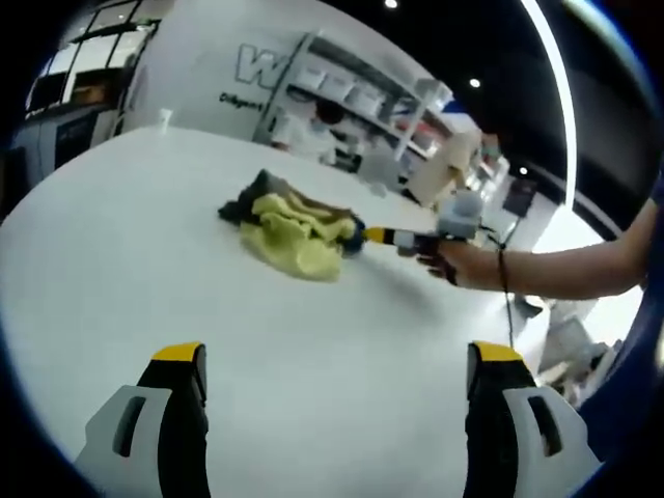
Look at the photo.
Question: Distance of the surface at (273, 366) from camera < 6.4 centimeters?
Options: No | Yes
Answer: No

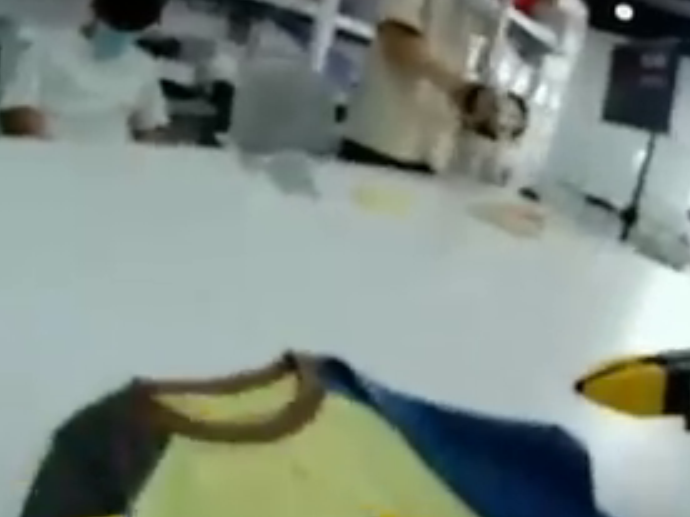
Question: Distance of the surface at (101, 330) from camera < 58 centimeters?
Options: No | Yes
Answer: Yes

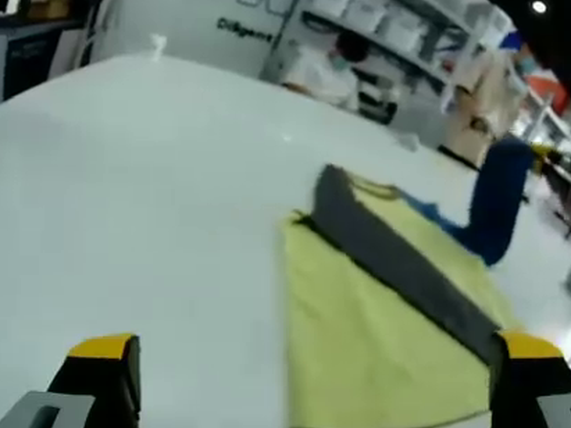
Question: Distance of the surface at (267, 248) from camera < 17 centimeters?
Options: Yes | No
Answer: No

